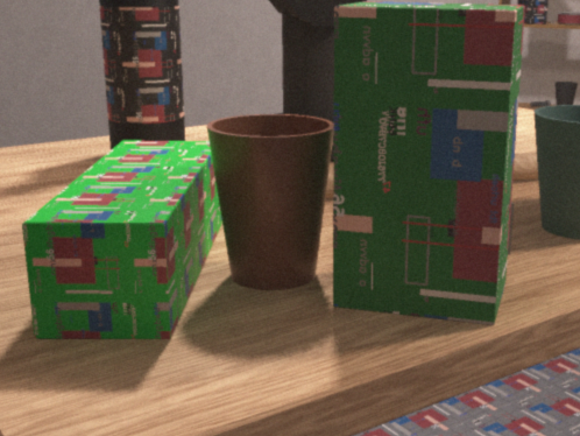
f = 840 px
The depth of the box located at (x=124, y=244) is 43 cm.
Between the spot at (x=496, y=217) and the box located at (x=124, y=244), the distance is 19 cm.
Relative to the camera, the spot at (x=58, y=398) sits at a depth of 39 cm.
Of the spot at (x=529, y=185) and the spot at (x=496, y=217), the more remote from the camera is the spot at (x=529, y=185).
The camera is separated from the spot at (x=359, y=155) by 46 cm.
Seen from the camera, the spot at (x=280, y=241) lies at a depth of 50 cm.
